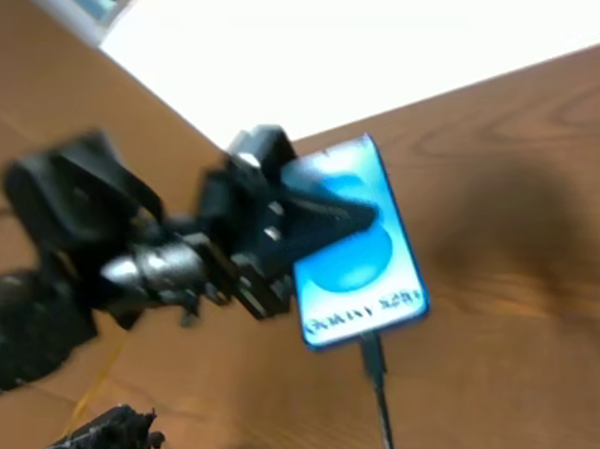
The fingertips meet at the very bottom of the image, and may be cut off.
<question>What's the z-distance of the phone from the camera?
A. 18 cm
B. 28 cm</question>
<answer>B. 28 cm</answer>
